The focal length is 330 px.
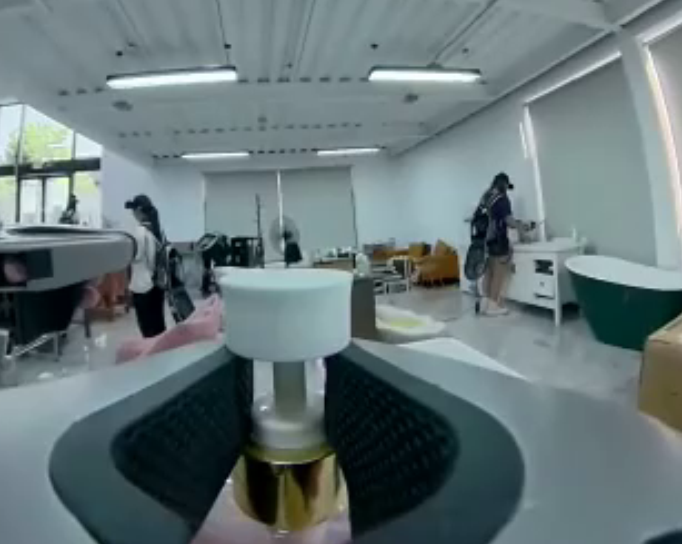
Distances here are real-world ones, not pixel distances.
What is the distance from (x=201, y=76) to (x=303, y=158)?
140.19 inches

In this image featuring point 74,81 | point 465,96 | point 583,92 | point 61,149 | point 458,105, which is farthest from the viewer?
point 61,149

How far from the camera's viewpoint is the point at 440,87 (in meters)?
3.780

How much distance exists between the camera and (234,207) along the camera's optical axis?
5774 millimetres

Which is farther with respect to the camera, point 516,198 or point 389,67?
point 516,198

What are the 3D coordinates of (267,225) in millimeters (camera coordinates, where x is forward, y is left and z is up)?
(5963, 1325, 814)

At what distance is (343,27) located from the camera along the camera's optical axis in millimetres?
2355

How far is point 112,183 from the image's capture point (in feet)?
17.282

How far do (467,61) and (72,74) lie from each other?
435.5cm

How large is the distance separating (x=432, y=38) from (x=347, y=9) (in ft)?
3.364

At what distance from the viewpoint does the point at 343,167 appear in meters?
6.054

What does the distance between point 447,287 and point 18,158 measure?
9.227 m

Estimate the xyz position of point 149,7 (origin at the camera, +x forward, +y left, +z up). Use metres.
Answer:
(1.669, 1.382, 1.853)

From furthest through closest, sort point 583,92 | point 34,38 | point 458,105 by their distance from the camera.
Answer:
point 458,105 → point 583,92 → point 34,38

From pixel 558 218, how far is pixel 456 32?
8.233 feet

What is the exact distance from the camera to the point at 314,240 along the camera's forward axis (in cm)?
615.9

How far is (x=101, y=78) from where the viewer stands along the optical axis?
254.0cm

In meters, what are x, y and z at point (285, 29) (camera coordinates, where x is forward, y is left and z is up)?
(2.278, 0.432, 2.000)

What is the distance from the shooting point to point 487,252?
405.9 cm

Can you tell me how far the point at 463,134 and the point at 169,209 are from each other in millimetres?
5330

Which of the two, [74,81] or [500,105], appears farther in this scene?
[500,105]

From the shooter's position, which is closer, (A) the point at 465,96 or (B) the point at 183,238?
(A) the point at 465,96

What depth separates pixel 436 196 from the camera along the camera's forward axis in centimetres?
608.5
